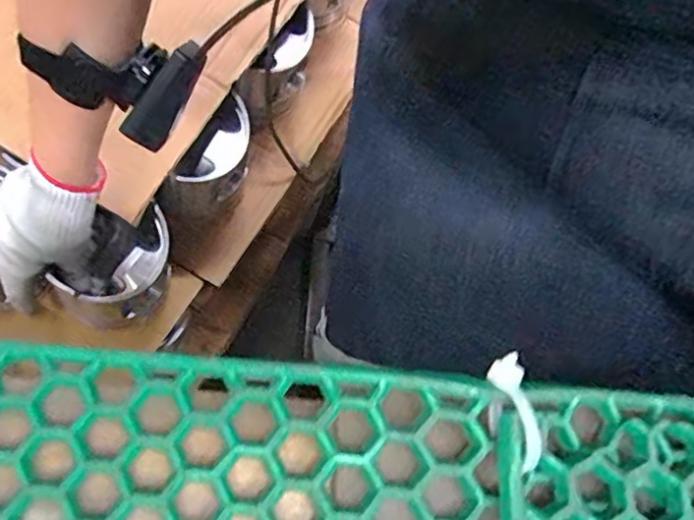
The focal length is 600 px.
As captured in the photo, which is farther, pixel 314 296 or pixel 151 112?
pixel 314 296

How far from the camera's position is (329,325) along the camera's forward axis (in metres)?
0.405

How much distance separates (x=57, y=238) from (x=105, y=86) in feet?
0.477

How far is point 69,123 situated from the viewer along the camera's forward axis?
39.5 cm

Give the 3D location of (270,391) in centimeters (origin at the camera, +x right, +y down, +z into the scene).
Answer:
(-1.7, 2.8, 12.6)

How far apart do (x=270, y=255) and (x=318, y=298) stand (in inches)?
4.99

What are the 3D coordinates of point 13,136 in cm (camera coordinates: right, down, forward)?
(-31.8, -11.9, 54.0)

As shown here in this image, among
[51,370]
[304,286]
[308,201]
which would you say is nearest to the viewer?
[51,370]

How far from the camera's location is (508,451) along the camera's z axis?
0.128 metres

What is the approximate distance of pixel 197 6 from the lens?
59.4 centimetres

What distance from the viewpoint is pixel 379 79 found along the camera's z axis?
414 millimetres

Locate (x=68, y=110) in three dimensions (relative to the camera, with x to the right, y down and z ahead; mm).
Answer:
(-189, -101, 391)

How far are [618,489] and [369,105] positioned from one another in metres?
0.327

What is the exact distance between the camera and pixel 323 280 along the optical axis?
850mm

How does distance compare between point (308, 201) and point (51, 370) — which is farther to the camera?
point (308, 201)

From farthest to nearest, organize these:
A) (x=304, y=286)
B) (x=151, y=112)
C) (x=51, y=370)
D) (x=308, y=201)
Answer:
(x=304, y=286) > (x=308, y=201) > (x=151, y=112) > (x=51, y=370)

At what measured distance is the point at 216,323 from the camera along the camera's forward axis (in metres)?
0.697

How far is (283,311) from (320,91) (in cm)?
29.8

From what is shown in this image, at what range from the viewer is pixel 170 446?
119 millimetres

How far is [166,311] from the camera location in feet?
1.876

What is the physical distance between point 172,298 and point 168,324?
2.7 centimetres

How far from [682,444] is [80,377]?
0.429 feet
